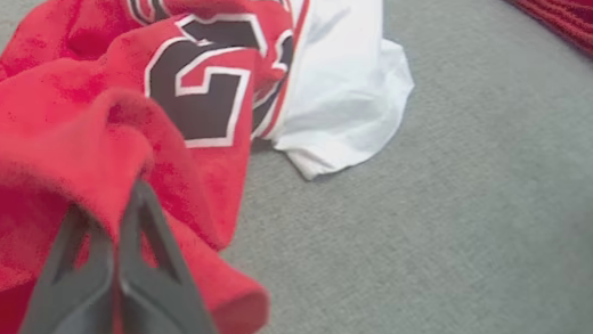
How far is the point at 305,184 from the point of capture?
0.277m

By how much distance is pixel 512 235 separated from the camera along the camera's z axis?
319mm

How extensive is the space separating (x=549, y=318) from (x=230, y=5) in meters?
0.205

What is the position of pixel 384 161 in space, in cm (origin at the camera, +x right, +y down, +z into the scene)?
(4.2, -0.3, 31.0)

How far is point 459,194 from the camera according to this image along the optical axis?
12.54 inches

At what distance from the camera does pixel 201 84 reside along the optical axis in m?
0.195

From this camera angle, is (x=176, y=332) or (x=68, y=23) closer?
(x=176, y=332)

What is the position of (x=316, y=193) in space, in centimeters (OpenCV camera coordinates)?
(0.8, 1.2, 27.6)

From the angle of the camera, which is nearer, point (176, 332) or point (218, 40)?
point (176, 332)

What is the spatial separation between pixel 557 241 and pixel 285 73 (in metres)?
0.172

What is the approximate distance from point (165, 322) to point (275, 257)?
0.564ft

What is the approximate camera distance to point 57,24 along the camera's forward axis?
24.4cm

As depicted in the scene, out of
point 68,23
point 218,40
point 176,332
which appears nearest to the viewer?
point 176,332

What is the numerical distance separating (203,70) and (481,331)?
0.553 ft

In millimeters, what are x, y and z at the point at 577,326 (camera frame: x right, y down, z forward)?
(125, 74, 303)

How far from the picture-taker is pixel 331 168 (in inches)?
11.09

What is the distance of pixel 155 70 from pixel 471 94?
9.51 inches

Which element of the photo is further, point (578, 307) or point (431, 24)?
point (431, 24)

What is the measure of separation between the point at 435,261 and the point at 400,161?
56 millimetres

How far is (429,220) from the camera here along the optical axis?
0.976 feet

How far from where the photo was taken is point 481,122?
36.9cm

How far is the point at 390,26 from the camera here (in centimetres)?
40.7

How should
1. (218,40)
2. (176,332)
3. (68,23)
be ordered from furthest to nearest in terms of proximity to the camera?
1. (68,23)
2. (218,40)
3. (176,332)
